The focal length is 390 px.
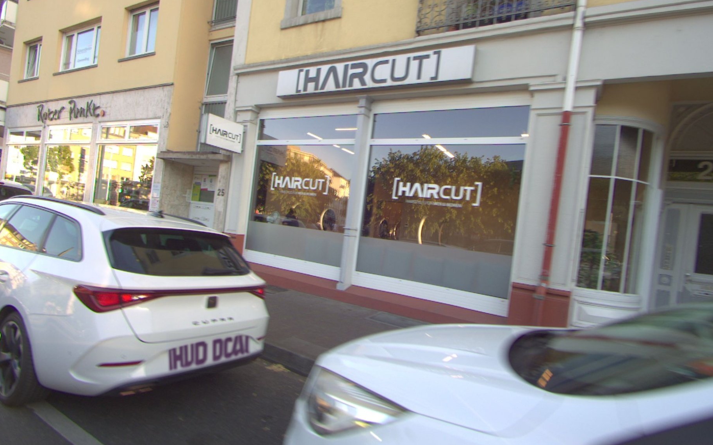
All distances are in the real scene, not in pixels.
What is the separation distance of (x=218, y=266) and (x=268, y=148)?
6405 mm

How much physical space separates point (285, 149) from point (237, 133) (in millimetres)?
1728

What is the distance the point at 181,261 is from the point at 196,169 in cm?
859

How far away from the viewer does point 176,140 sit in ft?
33.8

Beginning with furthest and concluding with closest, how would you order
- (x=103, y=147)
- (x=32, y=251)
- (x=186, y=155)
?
(x=103, y=147)
(x=186, y=155)
(x=32, y=251)

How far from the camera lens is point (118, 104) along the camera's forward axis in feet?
37.5

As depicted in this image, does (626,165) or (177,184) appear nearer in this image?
(626,165)

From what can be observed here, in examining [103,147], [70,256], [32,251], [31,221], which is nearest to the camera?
[70,256]

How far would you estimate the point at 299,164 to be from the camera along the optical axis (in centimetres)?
1066

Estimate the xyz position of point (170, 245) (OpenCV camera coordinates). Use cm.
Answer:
(-148, 18, 307)

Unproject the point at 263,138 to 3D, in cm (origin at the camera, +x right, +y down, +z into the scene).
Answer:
(-213, -185, 895)

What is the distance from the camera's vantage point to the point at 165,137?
10.2 m

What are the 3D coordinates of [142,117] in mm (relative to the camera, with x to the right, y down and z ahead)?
(-5878, -2780, 10750)

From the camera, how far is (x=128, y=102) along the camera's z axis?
11.2 metres

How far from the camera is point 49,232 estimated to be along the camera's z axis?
9.51 feet

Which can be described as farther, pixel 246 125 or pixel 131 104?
pixel 131 104

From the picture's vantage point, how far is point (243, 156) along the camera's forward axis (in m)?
8.66

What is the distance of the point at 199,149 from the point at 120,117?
275 cm

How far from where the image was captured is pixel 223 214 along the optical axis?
8.82 meters

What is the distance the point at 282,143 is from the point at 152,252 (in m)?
5.76

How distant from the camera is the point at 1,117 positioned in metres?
16.1

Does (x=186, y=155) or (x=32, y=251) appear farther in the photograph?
(x=186, y=155)

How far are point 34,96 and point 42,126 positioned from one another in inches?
59.1
